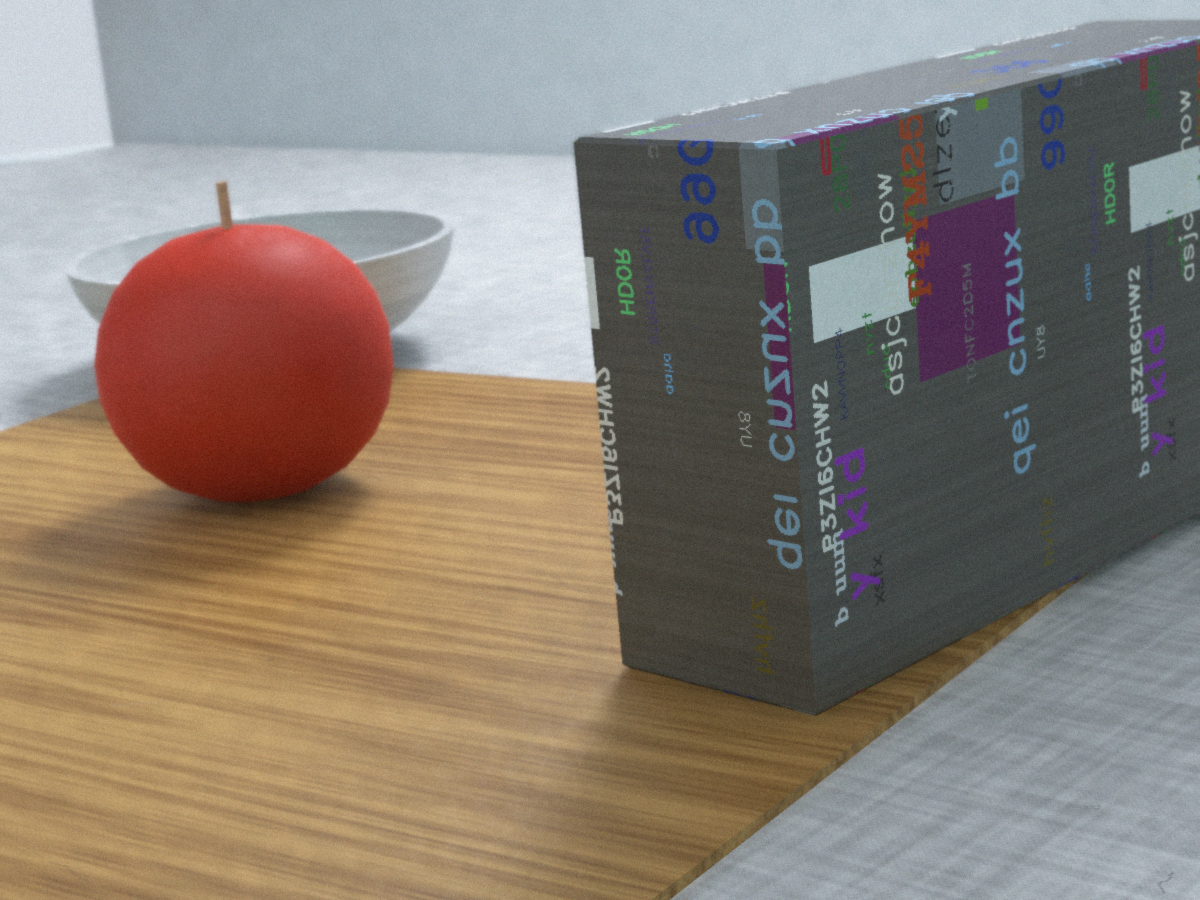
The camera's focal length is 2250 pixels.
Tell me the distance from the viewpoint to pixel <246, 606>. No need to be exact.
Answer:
Looks like 428 mm.
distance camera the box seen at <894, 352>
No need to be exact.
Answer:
Around 352 mm.
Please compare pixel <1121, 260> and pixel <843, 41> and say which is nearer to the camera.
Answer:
Pixel <1121, 260> is nearer.
